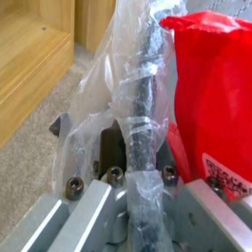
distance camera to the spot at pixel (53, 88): 0.570 metres
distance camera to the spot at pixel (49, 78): 0.542 metres
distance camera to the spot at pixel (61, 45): 0.548 metres
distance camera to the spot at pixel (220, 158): 0.100 metres
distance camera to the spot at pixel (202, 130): 0.102 metres
